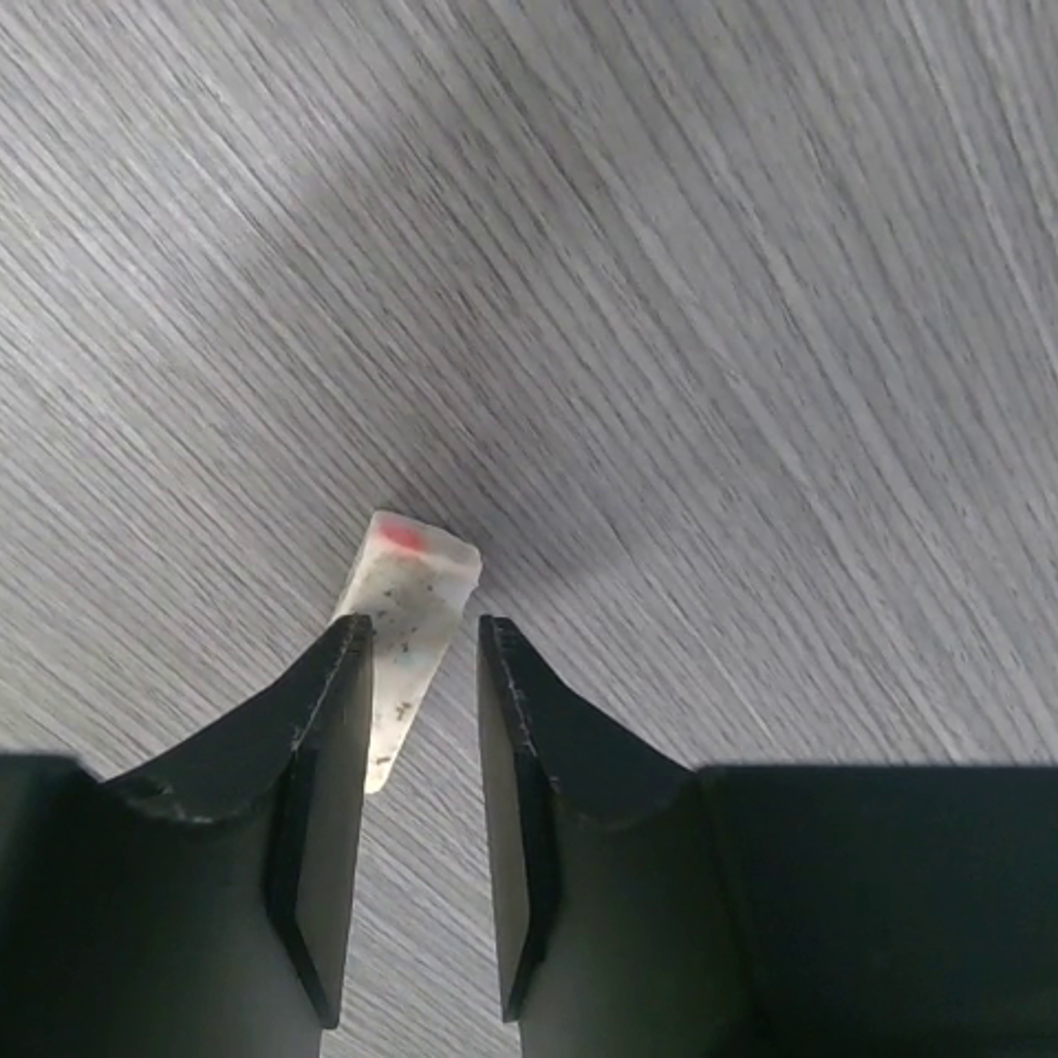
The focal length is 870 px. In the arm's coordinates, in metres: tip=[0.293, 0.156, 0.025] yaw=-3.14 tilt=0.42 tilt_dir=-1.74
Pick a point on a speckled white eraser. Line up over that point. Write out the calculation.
Speckled white eraser: pixel (415, 574)
Spot straight below the gripper: (418, 627)
Error right in the image ≈ -0.001 m
Error up in the image ≈ 0.011 m
Image right, in the arm's axes = (cos(yaw), sin(yaw)) = (cos(-3.14), sin(-3.14)) = (-1.000, -0.002)
Image up, in the arm's axes = (-sin(yaw), cos(yaw)) = (0.002, -1.000)
Move = error right * image right + error up * image up = -0.001 * (-1.000, -0.002) + 0.011 * (0.002, -1.000) = (0.001, -0.011) m
Goal = tip + move = (0.293, 0.156) + (0.001, -0.011) = (0.294, 0.145) m
Length of the move = sqrt(0.001^2 + (-0.011)^2) = 0.011 m
Lined up before moving (within 0.02 m)? 0.011 < 0.02, so yes
